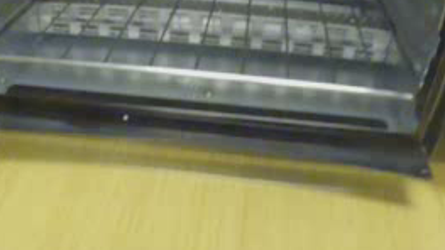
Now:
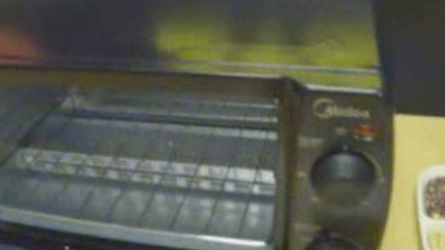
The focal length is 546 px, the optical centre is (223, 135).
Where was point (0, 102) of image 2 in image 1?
out of view
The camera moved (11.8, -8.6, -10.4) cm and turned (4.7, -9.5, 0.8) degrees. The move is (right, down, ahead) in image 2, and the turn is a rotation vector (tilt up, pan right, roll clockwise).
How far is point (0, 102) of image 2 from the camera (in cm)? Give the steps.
Match in image 1: out of view, so can't triangulate
Depth ≈ 44.6 cm
